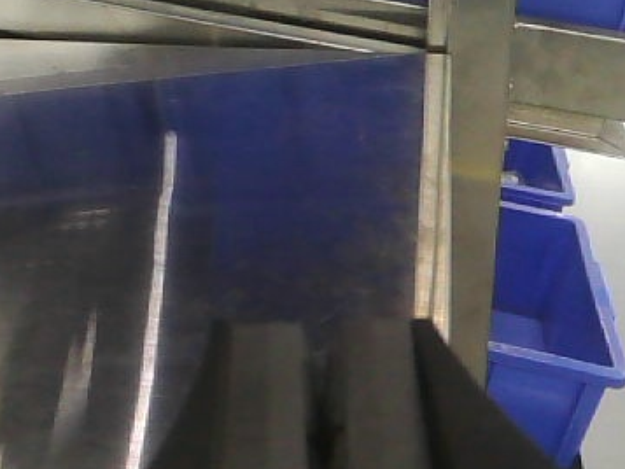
Input: Less than 100 cm between the lens and the spot at pixel x=618, y=130?
Output: Yes.
Input: Is the spot at pixel x=247, y=58 farther from the camera than the spot at pixel x=289, y=405, or is it the other way around?
Output: I think the spot at pixel x=247, y=58.
Input: Which one is more in the foreground, the spot at pixel x=221, y=419 or the spot at pixel x=182, y=11?
Output: The spot at pixel x=221, y=419 is closer.
Input: Let me check the distance from the spot at pixel x=618, y=130 to the spot at pixel x=301, y=445. I need it in cm.
Output: Looks like 67.2 cm.
Input: Estimate the distance between the camera and the spot at pixel x=473, y=405. I need it in cm.
Output: About 9.4 cm from the camera.
Input: How far does the camera sit from the spot at pixel x=301, y=445, in cm?
Output: I'd estimate 9.2 cm.
